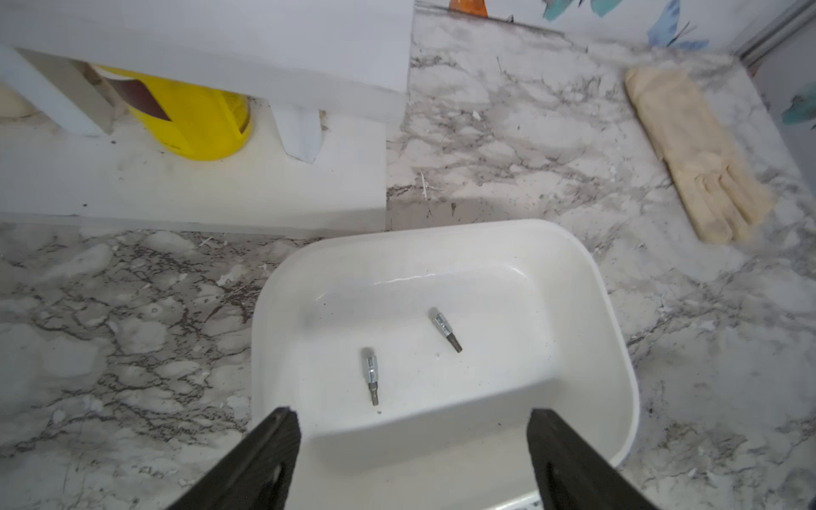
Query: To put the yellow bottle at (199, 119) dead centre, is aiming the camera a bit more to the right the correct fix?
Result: no
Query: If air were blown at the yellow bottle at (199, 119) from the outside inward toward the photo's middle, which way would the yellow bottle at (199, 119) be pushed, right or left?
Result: right
